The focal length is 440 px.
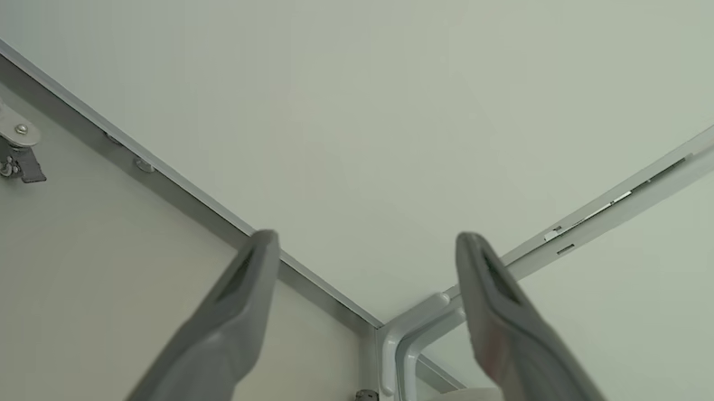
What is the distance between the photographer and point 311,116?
27.06 inches

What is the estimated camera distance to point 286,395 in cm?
72.8

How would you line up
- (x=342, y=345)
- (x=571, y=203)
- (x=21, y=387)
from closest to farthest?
(x=21, y=387), (x=571, y=203), (x=342, y=345)

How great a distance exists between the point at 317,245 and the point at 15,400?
19.68 inches

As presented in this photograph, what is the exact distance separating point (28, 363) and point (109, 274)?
0.165 meters

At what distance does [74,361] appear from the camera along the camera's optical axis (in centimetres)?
51.4

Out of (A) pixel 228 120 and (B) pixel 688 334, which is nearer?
(A) pixel 228 120

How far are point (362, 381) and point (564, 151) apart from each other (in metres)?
0.587

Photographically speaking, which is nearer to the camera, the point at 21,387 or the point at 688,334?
the point at 21,387

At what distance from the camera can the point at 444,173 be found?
2.463ft

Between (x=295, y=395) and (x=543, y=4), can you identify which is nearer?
(x=543, y=4)

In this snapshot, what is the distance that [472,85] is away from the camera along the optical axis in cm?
66.6

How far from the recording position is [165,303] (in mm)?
659

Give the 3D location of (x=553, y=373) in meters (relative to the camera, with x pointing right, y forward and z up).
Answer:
(0.031, 0.068, -0.027)

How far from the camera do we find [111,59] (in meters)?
0.631

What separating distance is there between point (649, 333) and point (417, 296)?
55.8 centimetres

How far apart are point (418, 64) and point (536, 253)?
0.449 m

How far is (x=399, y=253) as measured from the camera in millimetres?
846

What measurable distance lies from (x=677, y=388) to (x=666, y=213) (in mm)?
619

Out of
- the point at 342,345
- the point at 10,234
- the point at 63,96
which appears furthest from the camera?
the point at 342,345

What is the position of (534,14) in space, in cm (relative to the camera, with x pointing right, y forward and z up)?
(24.2, 61.3, 25.3)

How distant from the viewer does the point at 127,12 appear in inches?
23.56

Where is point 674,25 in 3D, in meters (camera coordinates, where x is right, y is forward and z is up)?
(0.445, 0.619, 0.245)
